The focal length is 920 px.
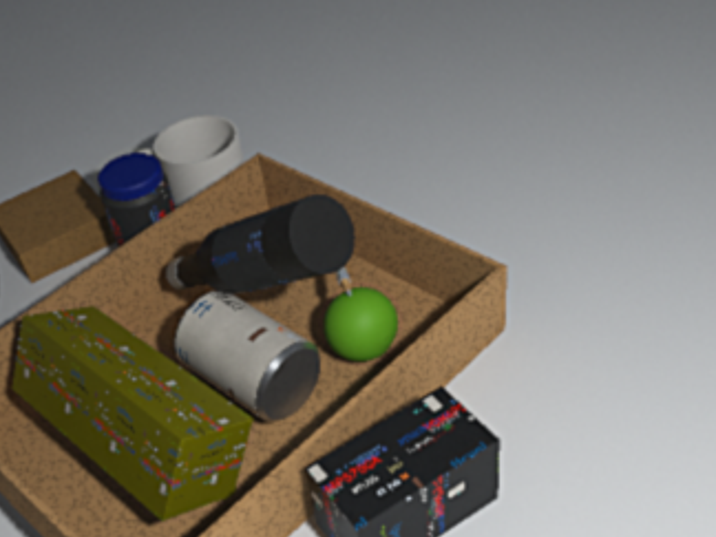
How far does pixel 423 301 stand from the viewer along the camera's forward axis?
856 mm

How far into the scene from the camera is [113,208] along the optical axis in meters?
0.873

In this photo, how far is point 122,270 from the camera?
849mm

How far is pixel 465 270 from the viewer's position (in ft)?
2.651

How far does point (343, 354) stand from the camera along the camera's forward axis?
78.0 cm

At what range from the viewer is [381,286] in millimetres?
877

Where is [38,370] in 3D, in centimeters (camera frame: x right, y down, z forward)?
(-26.4, 8.4, 73.7)

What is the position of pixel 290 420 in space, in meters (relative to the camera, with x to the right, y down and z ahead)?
(-0.056, 0.128, 0.762)

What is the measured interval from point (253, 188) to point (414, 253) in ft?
0.656

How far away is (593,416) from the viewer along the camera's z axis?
745mm

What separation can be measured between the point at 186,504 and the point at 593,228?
48.2 cm

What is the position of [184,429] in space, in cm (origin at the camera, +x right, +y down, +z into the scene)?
(-12.4, 11.6, 64.5)

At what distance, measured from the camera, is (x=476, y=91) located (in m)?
1.123

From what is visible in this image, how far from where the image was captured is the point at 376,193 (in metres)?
0.992
